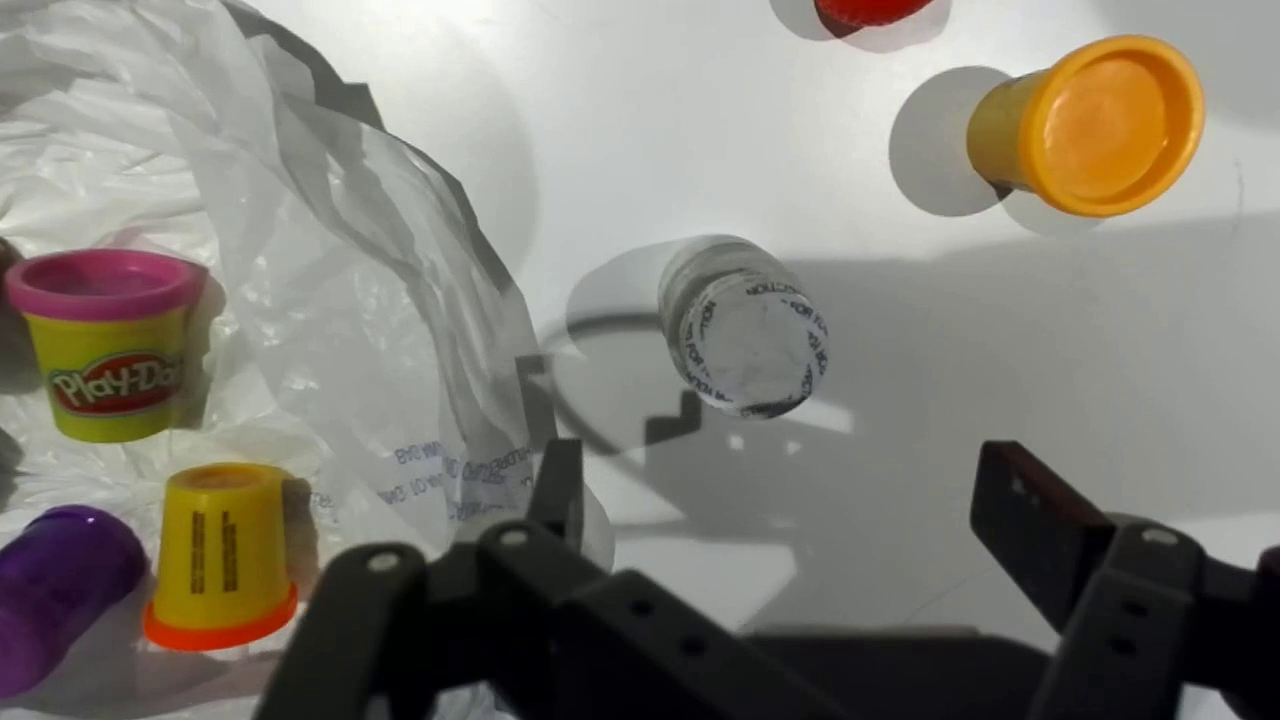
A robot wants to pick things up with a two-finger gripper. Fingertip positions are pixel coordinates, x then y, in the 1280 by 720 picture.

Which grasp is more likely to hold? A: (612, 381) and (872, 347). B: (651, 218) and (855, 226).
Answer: A

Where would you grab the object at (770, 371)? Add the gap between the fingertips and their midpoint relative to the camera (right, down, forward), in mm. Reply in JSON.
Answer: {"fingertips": [[653, 378], [829, 272]], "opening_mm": 59, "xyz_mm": [28, -11, 214]}

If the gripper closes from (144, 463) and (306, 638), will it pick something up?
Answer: Yes

